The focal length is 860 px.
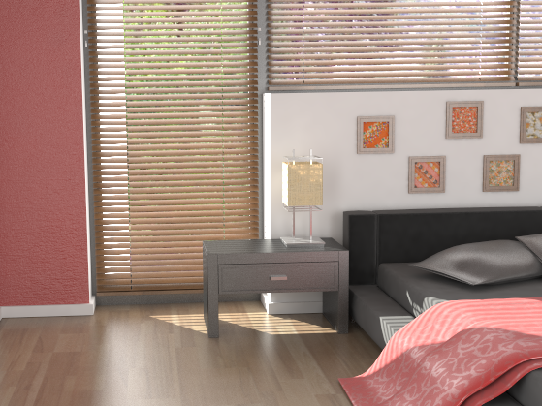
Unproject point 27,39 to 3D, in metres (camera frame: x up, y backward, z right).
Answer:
(0.87, -4.47, -1.29)

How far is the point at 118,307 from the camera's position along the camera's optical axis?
15.9 ft

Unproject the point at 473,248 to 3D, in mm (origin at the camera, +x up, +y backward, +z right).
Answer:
(-216, -4168, 952)

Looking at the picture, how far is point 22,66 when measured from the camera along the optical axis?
448cm

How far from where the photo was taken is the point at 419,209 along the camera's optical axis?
183 inches

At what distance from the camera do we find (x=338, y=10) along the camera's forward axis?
4.88 m

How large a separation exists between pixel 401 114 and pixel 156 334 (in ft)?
5.76

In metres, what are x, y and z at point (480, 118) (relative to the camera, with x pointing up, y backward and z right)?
(0.45, -4.76, 1.12)

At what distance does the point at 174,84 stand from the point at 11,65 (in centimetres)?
89

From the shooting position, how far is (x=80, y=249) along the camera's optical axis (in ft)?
15.2

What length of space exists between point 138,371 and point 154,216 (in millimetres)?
1313

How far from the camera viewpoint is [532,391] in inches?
109

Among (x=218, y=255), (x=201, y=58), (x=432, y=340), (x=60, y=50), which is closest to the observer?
(x=432, y=340)

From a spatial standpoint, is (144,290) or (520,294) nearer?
(520,294)

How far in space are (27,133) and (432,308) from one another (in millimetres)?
2319

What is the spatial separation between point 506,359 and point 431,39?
259 cm

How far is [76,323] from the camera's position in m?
4.51

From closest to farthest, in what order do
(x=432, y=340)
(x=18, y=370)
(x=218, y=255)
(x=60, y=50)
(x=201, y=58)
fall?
(x=432, y=340) < (x=18, y=370) < (x=218, y=255) < (x=60, y=50) < (x=201, y=58)

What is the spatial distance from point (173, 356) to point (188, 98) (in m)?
1.55

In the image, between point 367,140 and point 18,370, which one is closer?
point 18,370

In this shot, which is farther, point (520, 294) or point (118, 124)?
point (118, 124)

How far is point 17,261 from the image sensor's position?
15.1 feet

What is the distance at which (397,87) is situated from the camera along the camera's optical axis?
495cm
